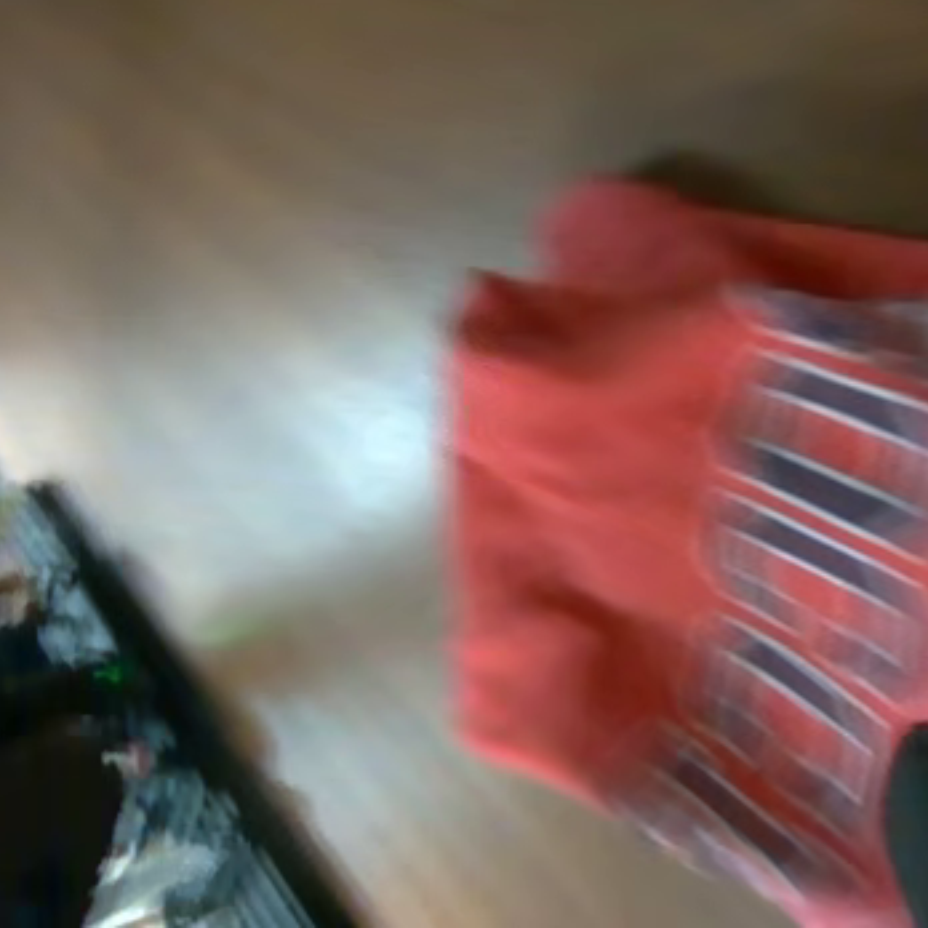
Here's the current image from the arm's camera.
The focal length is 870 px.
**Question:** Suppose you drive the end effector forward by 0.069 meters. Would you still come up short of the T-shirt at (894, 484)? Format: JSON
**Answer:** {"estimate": true}

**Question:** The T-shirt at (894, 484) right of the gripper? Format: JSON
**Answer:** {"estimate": true}

